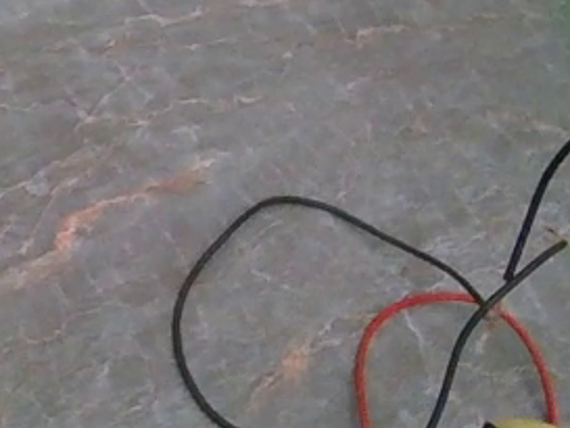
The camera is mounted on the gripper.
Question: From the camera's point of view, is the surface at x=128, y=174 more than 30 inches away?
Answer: no

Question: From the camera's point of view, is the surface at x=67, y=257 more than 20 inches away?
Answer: no

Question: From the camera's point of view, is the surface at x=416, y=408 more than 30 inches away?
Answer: no

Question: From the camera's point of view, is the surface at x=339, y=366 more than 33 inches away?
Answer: no

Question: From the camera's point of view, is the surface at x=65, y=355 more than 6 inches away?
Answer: yes

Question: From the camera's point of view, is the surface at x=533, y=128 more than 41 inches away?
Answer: no

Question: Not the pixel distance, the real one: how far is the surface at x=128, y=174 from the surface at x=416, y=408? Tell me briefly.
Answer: I get 6.5 inches.

